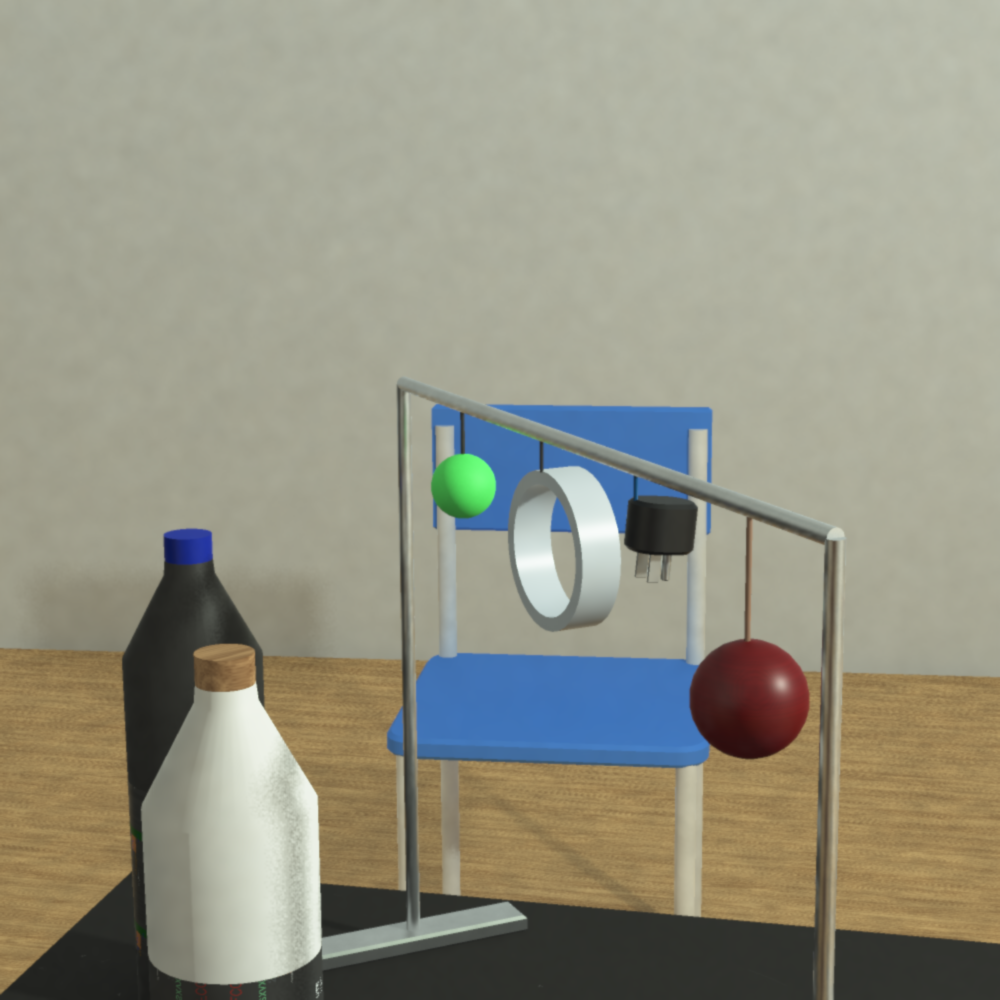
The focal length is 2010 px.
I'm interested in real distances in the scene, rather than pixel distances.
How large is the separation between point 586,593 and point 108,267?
3.645 metres

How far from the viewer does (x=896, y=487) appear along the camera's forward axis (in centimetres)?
445.8

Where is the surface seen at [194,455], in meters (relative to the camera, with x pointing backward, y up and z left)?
(-4.648, 0.103, 0.706)

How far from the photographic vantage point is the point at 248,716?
0.989 m

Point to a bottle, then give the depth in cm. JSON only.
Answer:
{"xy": [231, 850], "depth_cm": 97.0}

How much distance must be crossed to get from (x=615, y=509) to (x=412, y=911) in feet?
5.507

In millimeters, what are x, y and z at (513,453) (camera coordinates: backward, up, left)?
(-3024, 70, -20)

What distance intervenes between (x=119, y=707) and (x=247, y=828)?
3.466 m

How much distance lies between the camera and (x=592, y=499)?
43.79 inches

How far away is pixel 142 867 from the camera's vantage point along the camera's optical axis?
126.4 cm

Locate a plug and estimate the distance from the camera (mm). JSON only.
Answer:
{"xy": [659, 533], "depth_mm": 1026}

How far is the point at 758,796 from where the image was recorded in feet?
12.434

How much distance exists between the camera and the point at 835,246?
436.5cm

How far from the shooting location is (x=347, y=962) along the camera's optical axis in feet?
4.447

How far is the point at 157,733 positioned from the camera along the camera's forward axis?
1.235 m

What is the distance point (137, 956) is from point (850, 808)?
2602 mm

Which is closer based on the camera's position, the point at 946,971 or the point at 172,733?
the point at 172,733

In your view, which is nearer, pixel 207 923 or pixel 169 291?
pixel 207 923

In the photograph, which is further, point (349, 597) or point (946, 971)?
point (349, 597)
